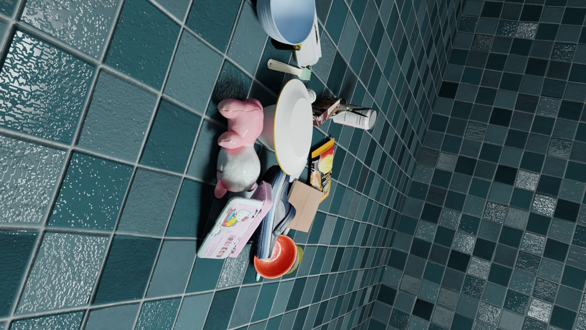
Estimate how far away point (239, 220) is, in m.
0.868
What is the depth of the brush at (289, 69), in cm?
106.6
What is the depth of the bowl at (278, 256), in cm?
116.9
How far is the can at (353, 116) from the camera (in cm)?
138.2
